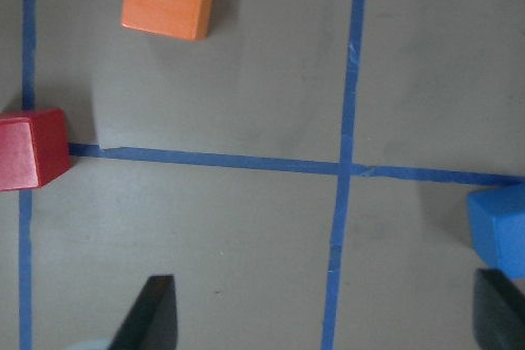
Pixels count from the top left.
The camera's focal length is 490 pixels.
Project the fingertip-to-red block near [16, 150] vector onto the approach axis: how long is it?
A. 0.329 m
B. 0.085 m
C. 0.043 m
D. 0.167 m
D
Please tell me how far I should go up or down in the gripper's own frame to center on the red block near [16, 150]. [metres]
0.009 m up
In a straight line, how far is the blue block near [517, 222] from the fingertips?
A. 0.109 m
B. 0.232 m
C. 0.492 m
B
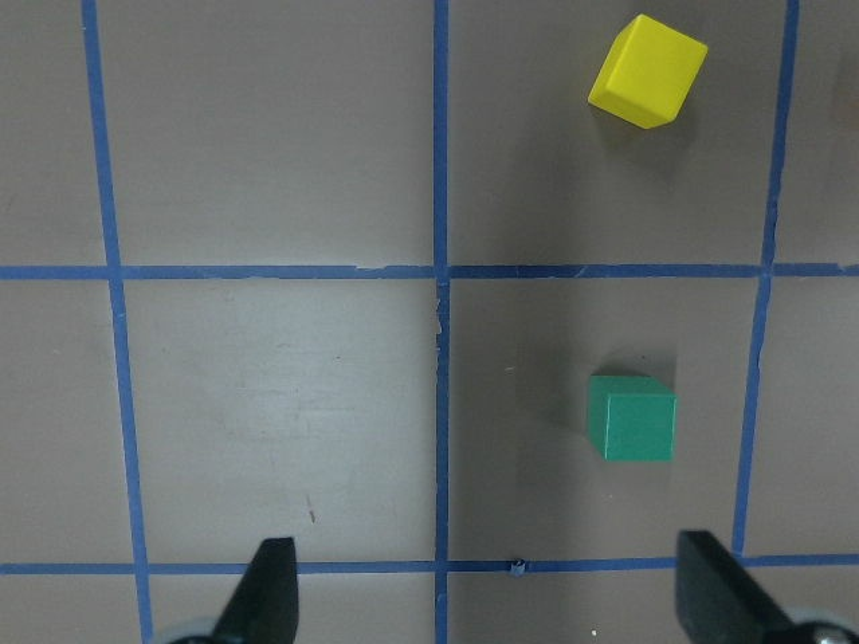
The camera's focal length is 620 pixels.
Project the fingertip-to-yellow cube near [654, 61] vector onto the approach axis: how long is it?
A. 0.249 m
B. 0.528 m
A
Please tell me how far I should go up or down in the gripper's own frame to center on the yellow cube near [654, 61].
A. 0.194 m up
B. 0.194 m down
A
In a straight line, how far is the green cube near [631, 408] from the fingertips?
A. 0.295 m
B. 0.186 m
A
